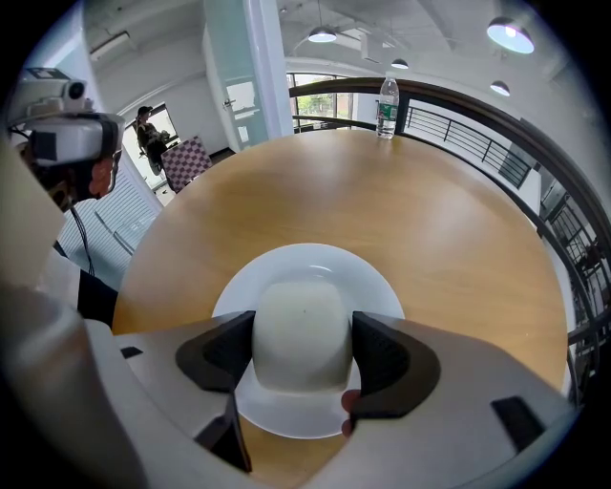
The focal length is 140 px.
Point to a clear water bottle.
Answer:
[388, 106]

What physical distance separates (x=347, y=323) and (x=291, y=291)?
4.0 cm

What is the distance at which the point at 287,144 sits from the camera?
0.402 meters

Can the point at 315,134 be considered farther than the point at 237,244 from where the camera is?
Yes

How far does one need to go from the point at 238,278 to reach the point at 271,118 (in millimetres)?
1116

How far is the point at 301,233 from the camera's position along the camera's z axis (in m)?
0.169

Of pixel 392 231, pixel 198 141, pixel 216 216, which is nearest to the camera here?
pixel 392 231

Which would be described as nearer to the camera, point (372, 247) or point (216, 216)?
point (372, 247)

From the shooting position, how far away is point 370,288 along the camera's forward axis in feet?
0.371

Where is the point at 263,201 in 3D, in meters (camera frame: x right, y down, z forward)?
(-0.065, -0.060, 0.217)

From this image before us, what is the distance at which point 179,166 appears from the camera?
1.376m

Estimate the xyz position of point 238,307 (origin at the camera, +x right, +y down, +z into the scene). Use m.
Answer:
(-0.057, 0.057, 0.111)

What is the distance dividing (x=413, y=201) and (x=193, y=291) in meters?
0.322

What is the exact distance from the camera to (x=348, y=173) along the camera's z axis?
250 millimetres

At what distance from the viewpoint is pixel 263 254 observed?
0.155 metres

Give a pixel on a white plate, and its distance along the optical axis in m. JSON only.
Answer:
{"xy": [321, 264], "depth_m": 0.132}

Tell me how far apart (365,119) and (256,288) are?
614.3 centimetres

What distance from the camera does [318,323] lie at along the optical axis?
0.238 ft

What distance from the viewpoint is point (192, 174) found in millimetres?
1541
